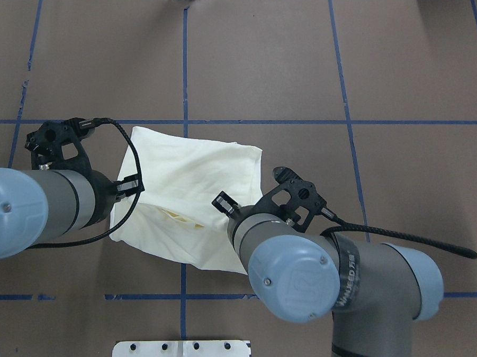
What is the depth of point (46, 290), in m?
0.76
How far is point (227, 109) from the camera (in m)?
0.91
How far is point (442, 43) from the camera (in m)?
0.98
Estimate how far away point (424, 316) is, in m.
0.37
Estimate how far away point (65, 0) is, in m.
1.02
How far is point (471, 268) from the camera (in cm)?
78.8
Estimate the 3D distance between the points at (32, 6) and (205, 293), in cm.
88.8
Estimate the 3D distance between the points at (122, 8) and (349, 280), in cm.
93.3
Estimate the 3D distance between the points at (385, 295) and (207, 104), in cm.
64.5
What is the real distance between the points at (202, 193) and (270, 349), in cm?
34.0
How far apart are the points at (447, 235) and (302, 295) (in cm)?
65.5
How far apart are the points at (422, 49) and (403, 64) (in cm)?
7.1
